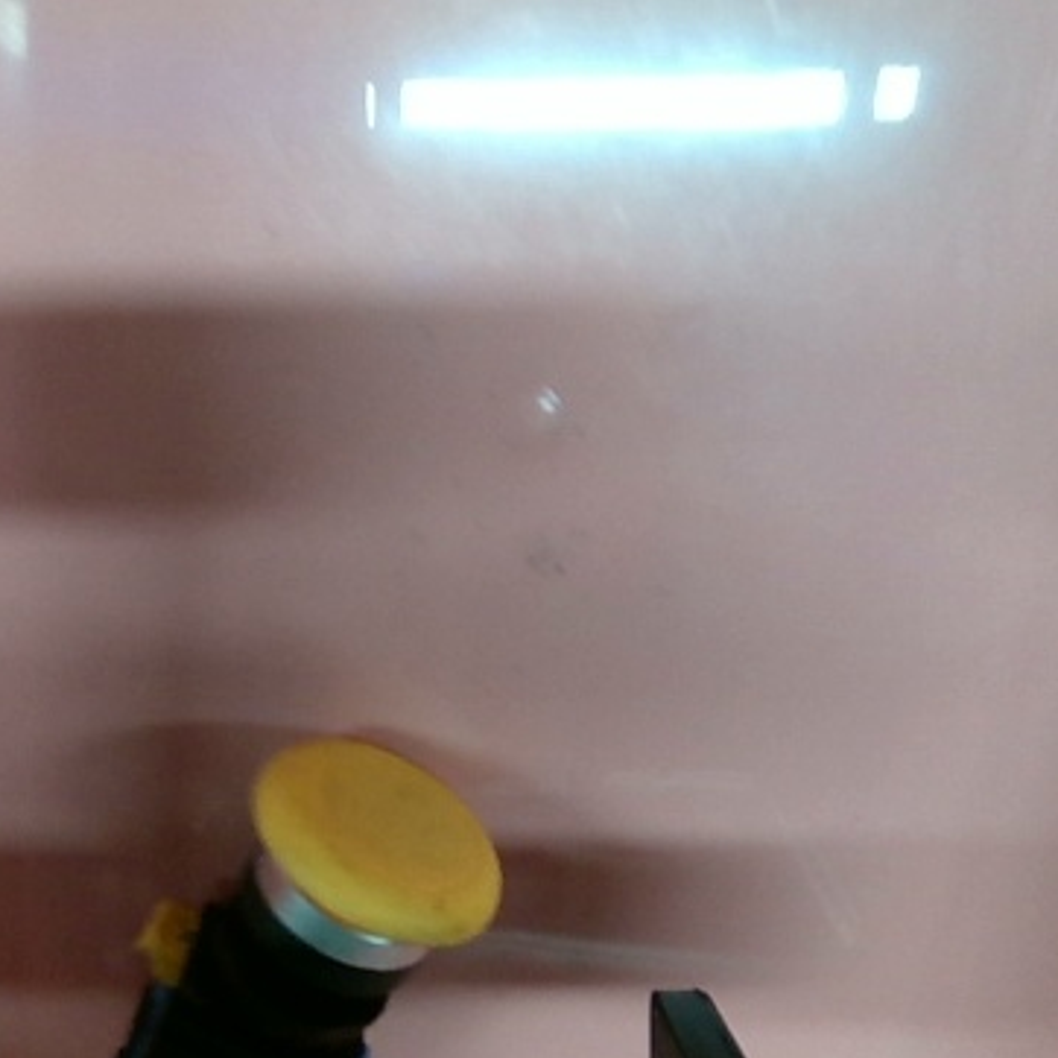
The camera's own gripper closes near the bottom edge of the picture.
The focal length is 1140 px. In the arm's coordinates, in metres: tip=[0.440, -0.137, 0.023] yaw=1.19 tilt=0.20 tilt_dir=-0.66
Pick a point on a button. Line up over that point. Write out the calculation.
Button: pixel (320, 971)
Where the gripper would land: (324, 1001)
Offset right in the image ≈ 0.000 m
Offset up in the image ≈ 0.005 m
Image right, in the arm's axes = (cos(yaw), sin(yaw)) = (cos(1.19), sin(1.19)) = (0.372, 0.928)
Image up, in the arm's axes = (-sin(yaw), cos(yaw)) = (-0.928, 0.372)
Move = offset right × image right + offset up × image up = 0.000 × (0.372, 0.928) + 0.005 × (-0.928, 0.372) = (-0.005, 0.002) m
Goal = tip + move = (0.440, -0.137) + (-0.005, 0.002) = (0.435, -0.135) m
Distance to move = √((-0.005)² + 0.002²) = 0.005 m
Lined up already (within 0.02 m)? 0.005 < 0.02, so yes
